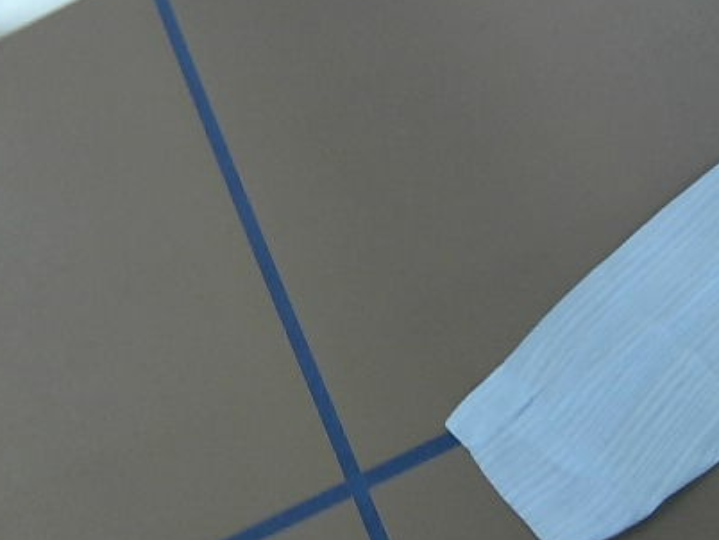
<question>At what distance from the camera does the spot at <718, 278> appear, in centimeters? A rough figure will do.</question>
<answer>48 cm.</answer>
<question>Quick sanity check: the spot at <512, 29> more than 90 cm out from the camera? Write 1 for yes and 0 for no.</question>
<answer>0</answer>
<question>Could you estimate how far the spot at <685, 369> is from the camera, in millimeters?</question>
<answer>468 mm.</answer>
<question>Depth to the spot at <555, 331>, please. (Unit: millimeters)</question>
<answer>488 mm.</answer>
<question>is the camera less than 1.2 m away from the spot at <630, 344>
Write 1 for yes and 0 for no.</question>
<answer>1</answer>
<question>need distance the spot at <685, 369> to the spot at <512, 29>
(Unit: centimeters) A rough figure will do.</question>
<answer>25 cm.</answer>
